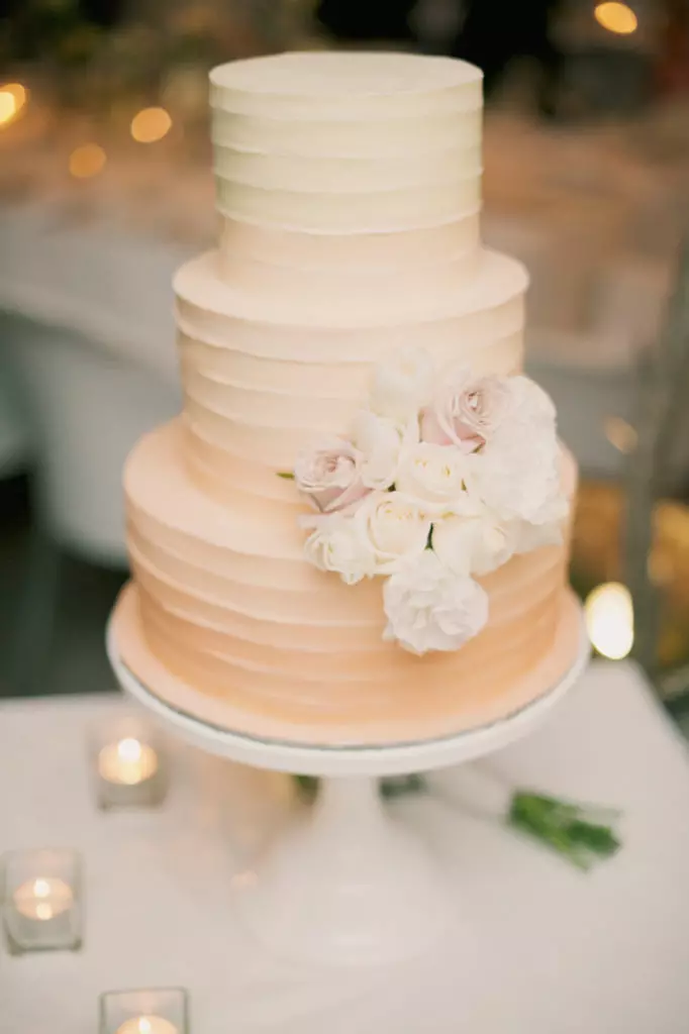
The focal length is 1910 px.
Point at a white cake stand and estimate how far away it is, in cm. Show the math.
Pixel: (348, 837)
Edge pixels: (235, 879), (559, 701)
Size in the image = √((559 − 235)² + (879 − 701)²) = 370 px
Actual size ≈ 22.7 cm
Depth = focal length × actual size / size in the image = 1910 × 22.7 / 370 = 117.2 cm
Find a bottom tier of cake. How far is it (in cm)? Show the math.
Pixel: (312, 623)
Edge pixels: (134, 583), (557, 682)
Size in the image = √((557 − 134)² + (682 − 583)²) = 434 px
Actual size ≈ 24.4 cm
Depth = focal length × actual size / size in the image = 1910 × 24.4 / 434 = 107.4 cm
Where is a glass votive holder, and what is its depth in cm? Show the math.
Pixel: (128, 763)
Edge pixels: (119, 718), (137, 807)
Size in the image = √((137 − 119)² + (807 − 718)²) = 91 px
Actual size ≈ 6.1 cm
Depth = focal length × actual size / size in the image = 1910 × 6.1 / 91 = 128.0 cm
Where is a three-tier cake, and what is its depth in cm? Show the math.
Pixel: (352, 430)
Edge pixels: (347, 740), (352, 58)
Size in the image = √((352 − 347)² + (740 − 58)²) = 682 px
Actual size ≈ 37.6 cm
Depth = focal length × actual size / size in the image = 1910 × 37.6 / 682 = 105.3 cm
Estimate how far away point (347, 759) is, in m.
1.05
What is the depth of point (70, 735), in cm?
136.4
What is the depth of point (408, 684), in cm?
106.2
